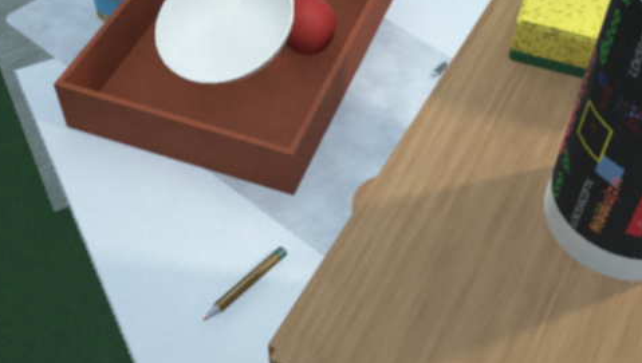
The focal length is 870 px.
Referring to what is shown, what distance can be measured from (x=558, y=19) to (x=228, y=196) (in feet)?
2.248

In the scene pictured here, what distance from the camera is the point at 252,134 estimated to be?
1.096m

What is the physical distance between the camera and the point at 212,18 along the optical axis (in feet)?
3.740

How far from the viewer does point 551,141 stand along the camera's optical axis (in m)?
0.384

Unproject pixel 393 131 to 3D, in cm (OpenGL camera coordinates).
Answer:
(9.2, 6.3, -110.5)

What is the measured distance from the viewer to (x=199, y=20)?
1137mm

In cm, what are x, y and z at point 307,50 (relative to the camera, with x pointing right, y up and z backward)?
(-1.7, 17.3, -114.8)

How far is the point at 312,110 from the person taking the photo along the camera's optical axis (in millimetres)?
1024

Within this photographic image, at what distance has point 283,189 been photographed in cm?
103.8

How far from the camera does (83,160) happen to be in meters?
1.072

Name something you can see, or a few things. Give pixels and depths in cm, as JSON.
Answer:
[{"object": "bowl", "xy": [225, 22], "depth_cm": 113.3}, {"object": "marker", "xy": [247, 281], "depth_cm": 95.2}]

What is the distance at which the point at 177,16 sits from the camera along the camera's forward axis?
1.127 m
